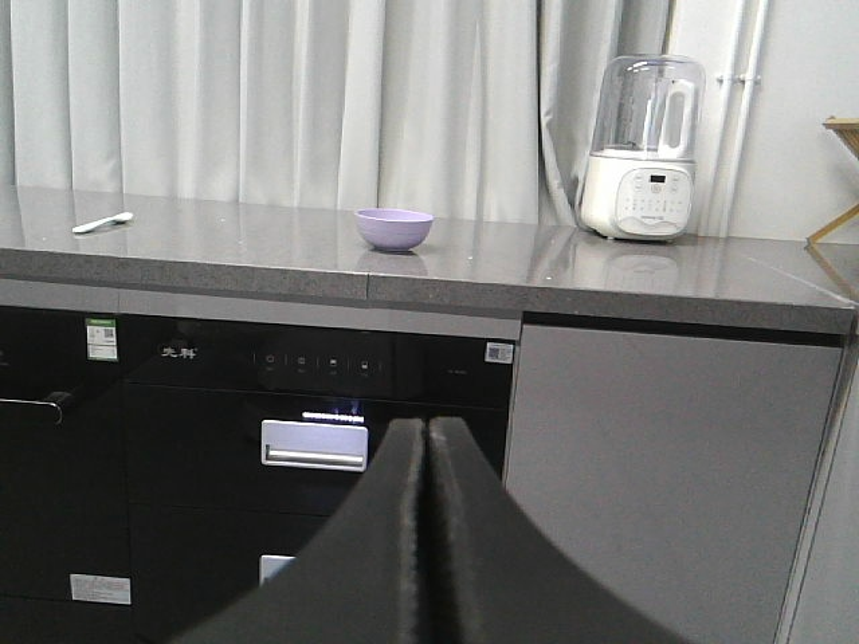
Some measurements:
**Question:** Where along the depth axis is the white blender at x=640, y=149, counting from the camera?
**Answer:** 138.5 cm from the camera.

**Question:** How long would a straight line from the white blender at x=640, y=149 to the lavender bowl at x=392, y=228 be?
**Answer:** I get 61.4 cm.

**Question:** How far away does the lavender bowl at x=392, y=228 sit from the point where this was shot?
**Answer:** I'd say 107.5 cm.

